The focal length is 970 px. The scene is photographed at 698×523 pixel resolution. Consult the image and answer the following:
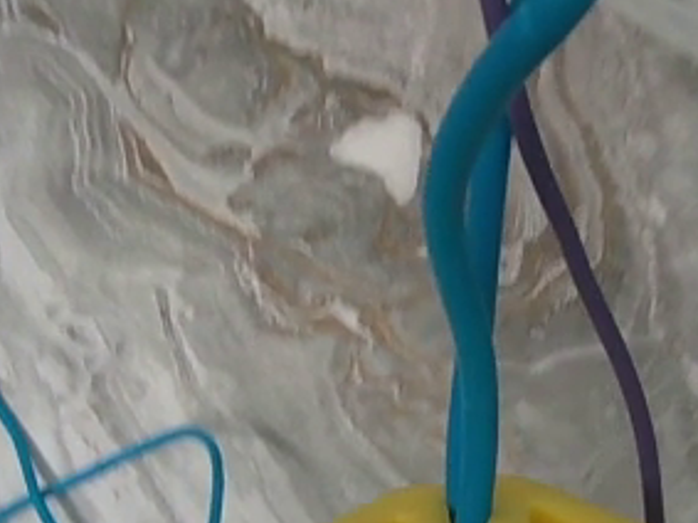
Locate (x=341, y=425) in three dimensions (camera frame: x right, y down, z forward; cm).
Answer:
(-0.1, 3.0, 18.2)

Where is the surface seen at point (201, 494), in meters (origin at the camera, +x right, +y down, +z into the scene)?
(-0.026, 0.042, 0.183)

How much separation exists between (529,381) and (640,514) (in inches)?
1.18

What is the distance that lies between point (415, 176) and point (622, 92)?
4.8 cm

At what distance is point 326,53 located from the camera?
215 millimetres

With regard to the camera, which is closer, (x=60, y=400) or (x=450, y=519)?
(x=450, y=519)

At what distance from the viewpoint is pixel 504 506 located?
0.085m

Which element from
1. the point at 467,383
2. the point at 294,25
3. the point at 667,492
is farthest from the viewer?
the point at 294,25

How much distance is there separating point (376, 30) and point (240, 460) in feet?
0.318

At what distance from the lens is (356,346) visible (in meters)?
0.187

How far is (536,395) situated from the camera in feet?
0.581

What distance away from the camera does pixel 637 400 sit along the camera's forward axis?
173mm

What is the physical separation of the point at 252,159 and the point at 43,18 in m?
0.069

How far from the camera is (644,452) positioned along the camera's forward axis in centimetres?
17.0

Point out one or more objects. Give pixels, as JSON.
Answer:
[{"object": "blue cable", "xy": [474, 245]}, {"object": "blue strand", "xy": [28, 504]}]

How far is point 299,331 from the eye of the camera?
191mm

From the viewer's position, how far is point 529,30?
6.0 centimetres

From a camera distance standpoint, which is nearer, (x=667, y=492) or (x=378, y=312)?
(x=667, y=492)
